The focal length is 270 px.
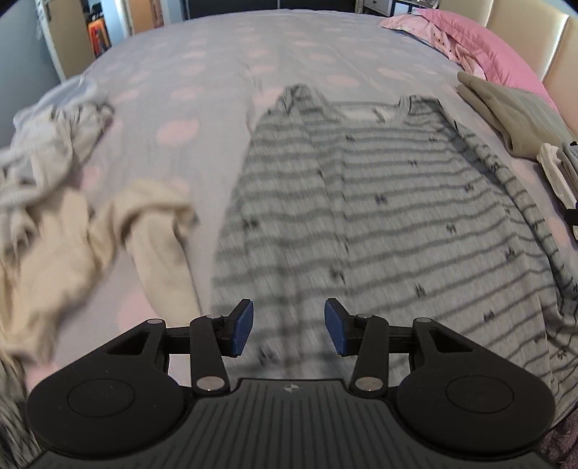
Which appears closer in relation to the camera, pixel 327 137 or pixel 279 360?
pixel 279 360

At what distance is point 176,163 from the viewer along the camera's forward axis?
0.338 m

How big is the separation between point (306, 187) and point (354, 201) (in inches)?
2.31

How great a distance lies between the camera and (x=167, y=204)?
0.813 feet

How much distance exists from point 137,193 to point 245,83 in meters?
0.360

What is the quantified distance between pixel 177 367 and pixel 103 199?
9.89 inches

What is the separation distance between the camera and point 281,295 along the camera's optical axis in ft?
0.750

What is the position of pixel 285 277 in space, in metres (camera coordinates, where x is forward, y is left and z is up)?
(0.240, 0.004, -0.034)

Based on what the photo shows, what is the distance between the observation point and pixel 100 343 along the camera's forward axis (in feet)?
0.673

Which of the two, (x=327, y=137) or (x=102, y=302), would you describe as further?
(x=327, y=137)

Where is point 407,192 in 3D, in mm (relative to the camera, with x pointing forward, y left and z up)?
(317, -149, 61)

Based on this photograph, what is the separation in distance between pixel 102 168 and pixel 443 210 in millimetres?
501

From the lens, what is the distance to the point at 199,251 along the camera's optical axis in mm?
262

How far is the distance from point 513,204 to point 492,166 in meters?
0.071

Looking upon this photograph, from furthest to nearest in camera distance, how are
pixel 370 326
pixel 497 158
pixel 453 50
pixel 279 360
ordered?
pixel 453 50, pixel 497 158, pixel 279 360, pixel 370 326

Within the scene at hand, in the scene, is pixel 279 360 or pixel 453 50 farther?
pixel 453 50

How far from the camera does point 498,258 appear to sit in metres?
0.268

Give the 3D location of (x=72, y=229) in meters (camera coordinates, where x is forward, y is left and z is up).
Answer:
(0.233, 0.250, 0.012)

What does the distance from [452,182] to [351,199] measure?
6.86 inches

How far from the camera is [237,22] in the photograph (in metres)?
0.858

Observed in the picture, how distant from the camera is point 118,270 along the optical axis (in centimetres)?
24.8

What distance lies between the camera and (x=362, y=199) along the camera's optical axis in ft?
1.001

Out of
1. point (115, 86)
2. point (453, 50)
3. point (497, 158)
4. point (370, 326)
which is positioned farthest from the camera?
point (453, 50)
